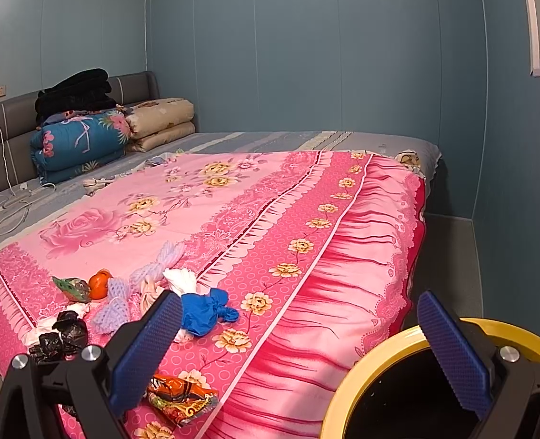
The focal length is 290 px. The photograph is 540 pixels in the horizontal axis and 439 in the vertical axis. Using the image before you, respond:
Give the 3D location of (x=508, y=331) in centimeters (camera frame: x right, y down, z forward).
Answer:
(25.6, 12.8, 22.4)

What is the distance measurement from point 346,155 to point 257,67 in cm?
124.3

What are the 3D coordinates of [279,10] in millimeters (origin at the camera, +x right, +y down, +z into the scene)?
(24, -1364, 1567)

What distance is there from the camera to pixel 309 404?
27.3cm

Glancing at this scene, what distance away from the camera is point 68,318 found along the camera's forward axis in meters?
0.35

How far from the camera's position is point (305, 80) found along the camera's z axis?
5.579 ft

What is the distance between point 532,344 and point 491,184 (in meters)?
1.21

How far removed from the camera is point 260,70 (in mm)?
1830

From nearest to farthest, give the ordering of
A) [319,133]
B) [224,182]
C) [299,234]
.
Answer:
[299,234] < [224,182] < [319,133]

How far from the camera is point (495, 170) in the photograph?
1.03 meters

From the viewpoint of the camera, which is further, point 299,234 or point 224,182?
point 224,182

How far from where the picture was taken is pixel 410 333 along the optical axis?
0.26 metres

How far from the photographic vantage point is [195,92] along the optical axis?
86.33 inches

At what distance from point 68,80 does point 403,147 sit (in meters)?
2.01

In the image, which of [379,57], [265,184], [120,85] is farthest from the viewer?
[120,85]

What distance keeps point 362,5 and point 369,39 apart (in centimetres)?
22.2

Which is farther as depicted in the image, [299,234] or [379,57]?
[379,57]

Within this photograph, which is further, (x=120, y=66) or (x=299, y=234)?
(x=120, y=66)

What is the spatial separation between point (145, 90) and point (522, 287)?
2.89 m

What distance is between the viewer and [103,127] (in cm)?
149.6

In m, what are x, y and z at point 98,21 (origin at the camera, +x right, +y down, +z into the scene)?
(-1.546, -1.657, 1.771)

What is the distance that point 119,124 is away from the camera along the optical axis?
5.239 ft

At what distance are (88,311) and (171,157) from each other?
41.78 inches
